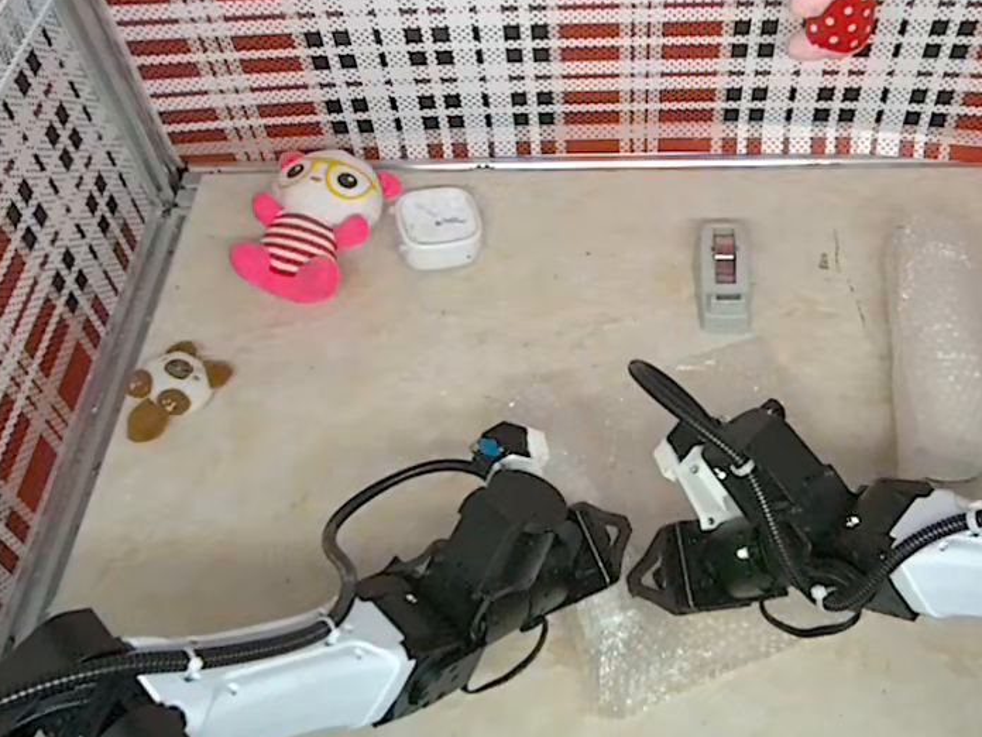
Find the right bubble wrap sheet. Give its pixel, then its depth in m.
(947, 393), 0.936 m
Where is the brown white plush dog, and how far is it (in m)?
(178, 381), 1.011 m
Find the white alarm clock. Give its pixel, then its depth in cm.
(440, 223), 114.1 cm
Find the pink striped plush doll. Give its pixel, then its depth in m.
(322, 204), 1.118 m
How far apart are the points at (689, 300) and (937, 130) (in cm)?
40.3
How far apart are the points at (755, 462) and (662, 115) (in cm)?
66.0
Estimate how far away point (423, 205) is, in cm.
115.7
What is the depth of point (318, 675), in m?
0.550
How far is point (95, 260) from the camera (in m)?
1.137
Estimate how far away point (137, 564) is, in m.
0.928
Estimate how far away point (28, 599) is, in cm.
95.5
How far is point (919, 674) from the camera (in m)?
0.870
